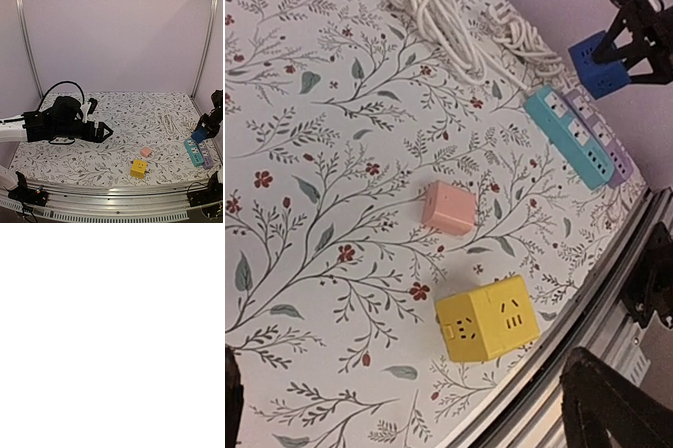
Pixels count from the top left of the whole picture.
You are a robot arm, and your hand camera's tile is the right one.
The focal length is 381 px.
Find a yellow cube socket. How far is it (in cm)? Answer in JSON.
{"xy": [489, 318], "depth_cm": 27.7}
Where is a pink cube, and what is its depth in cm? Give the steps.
Pixel: (448, 206)
Edges: (424, 201), (476, 218)
Size in the image = √((476 - 424)² + (218 - 201)²) = 55 px
Actual size ≈ 5.2 cm
Distance from the camera = focal length · actual size / size in the image = 381 · 5.2 / 55 = 36.0 cm
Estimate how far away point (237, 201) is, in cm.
29.8
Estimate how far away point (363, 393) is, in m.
0.271
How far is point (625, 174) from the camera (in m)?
0.496
